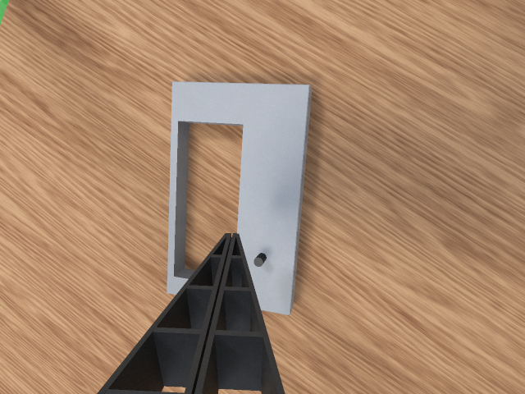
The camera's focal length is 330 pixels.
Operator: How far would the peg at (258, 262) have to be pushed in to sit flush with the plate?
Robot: 0.010 meters
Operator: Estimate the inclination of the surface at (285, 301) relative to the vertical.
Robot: 89 degrees
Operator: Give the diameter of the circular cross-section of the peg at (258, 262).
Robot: 0.006 meters
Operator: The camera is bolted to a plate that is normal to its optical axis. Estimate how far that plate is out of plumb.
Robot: 75 degrees
